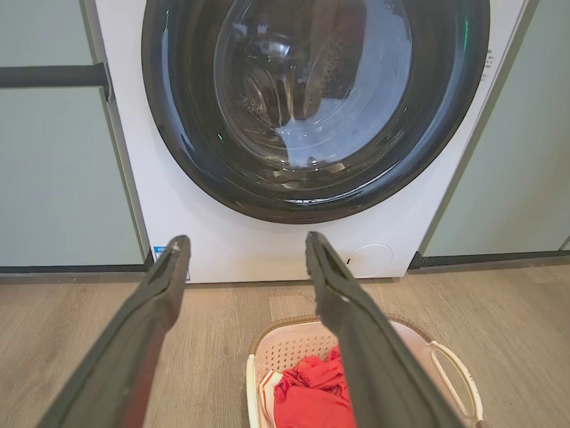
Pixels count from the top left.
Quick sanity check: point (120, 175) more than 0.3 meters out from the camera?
Yes
